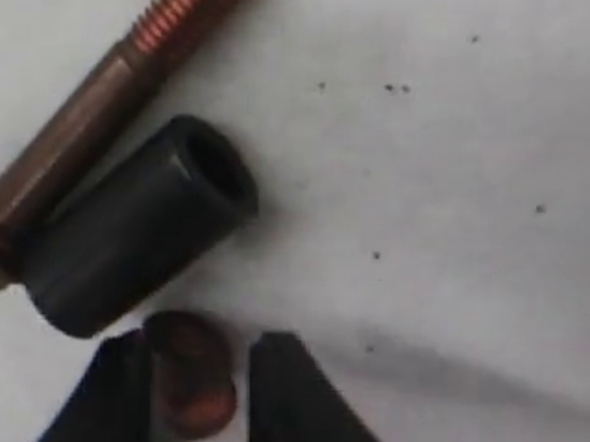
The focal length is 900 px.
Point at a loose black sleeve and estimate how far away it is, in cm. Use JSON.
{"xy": [141, 228], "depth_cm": 12.1}
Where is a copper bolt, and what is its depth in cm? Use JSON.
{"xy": [195, 374], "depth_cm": 12.8}
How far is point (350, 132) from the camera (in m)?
0.124
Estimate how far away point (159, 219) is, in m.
0.120
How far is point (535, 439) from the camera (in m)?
0.125
